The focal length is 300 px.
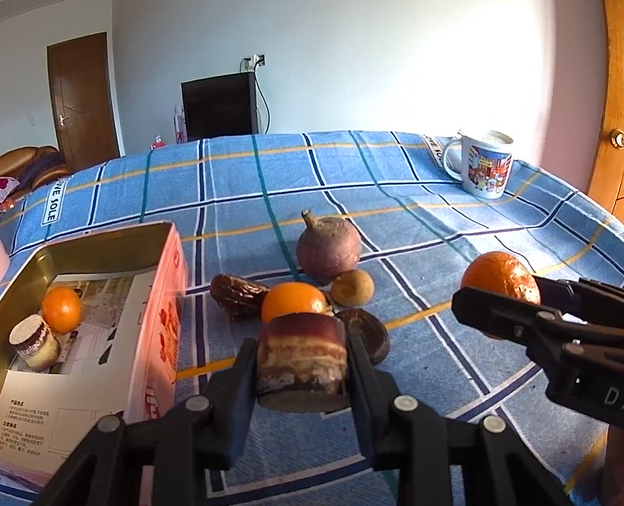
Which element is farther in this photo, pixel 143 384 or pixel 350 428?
pixel 350 428

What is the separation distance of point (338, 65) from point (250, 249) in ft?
4.323

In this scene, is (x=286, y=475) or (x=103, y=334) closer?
(x=286, y=475)

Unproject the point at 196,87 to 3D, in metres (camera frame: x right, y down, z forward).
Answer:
(-0.746, -1.107, 1.654)

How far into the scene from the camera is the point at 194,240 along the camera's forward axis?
27.7cm

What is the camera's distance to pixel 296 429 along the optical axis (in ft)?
0.422

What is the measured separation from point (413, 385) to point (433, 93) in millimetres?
1221

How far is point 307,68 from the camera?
52.17 inches

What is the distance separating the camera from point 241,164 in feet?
1.267

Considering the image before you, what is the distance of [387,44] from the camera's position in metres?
1.028

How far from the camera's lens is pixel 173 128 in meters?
2.358

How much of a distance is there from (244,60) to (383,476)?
1.913 m

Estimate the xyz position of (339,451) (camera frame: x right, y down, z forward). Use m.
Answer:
(0.014, 0.094, 0.119)

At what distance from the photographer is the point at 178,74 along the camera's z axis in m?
2.004

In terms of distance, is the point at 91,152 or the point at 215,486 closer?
the point at 215,486

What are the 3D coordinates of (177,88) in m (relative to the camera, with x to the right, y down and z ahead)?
(-1.115, -1.424, 2.088)

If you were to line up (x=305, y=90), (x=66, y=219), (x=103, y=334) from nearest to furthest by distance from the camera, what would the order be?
(x=103, y=334) < (x=66, y=219) < (x=305, y=90)

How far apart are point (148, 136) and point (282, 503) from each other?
139.98 inches

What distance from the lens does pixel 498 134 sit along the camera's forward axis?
40.1cm

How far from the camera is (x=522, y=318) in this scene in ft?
0.313

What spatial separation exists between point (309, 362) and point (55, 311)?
19.4 centimetres

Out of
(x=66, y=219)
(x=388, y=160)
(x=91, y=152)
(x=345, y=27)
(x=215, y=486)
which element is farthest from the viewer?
(x=91, y=152)

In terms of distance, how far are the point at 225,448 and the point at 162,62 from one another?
118.98 inches
